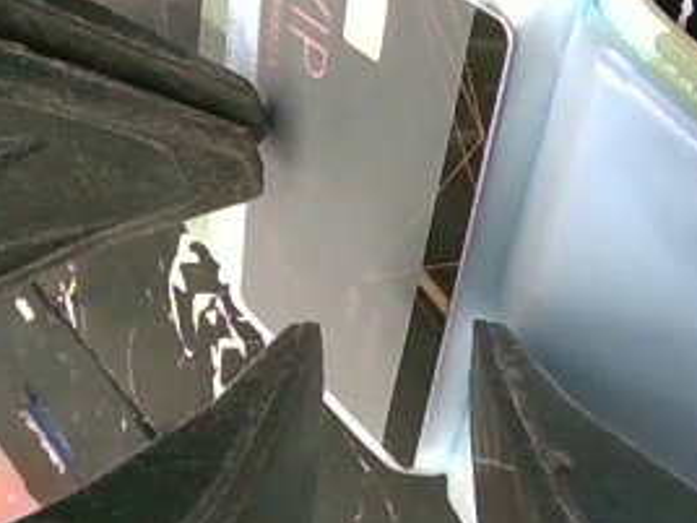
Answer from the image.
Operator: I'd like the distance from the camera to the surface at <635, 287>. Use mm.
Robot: about 126 mm
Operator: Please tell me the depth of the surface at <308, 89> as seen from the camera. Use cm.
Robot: about 16.6 cm
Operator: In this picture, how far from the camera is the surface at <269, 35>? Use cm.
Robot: about 17.1 cm
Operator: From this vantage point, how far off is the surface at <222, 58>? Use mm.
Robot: about 192 mm
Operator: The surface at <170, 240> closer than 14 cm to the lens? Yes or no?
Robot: no
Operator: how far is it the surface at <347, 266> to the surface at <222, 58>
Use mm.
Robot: about 50 mm
